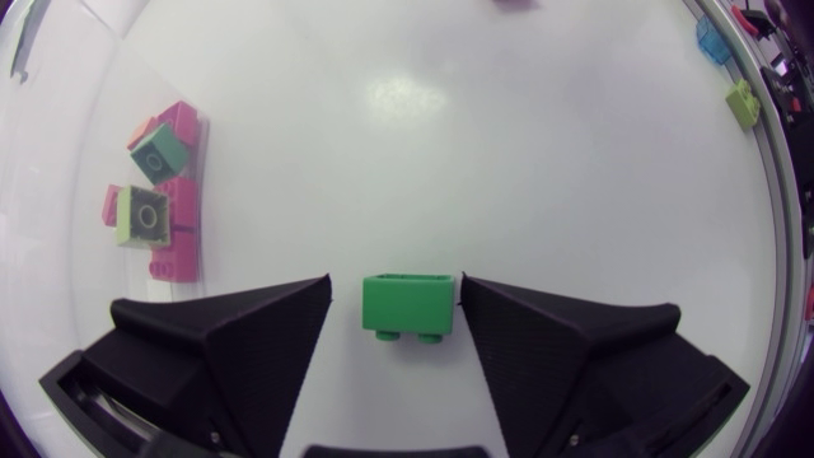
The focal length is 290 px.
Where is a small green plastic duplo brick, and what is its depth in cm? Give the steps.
Pixel: (407, 305)
Edge pixels: (361, 306), (453, 309)
Span in the image = √((453 - 361)² + (309 - 306)²) = 92 px
True span ≈ 3.2 cm
Depth = focal length · true span / span in the image = 290 · 3.2 / 92 = 10.1 cm
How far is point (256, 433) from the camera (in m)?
0.048
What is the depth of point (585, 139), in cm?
12.0
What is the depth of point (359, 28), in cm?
16.0
